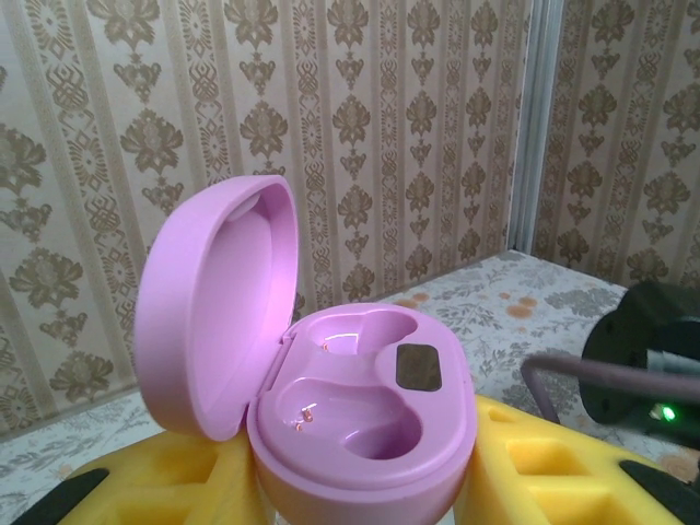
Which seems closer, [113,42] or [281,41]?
[113,42]

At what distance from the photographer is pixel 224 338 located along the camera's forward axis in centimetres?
8.3

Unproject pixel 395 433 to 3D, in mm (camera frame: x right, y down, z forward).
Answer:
(7, 29, 73)

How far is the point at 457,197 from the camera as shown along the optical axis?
2.710 ft

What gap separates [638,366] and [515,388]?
357mm

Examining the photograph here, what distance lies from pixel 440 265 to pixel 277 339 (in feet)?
2.569

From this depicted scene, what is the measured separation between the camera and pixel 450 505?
0.067 metres

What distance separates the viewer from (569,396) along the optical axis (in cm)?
49.7

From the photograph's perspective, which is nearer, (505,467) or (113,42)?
(505,467)

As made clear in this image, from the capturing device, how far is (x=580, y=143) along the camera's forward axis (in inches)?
31.67

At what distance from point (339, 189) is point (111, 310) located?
1.174 feet

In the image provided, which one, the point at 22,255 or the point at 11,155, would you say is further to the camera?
the point at 22,255

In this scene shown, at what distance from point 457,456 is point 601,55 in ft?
2.892

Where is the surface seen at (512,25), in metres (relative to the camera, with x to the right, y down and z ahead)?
(0.288, -0.432, 0.767)

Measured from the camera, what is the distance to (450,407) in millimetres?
71

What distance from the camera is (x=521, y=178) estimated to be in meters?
0.901

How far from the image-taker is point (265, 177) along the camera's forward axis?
8.2 cm
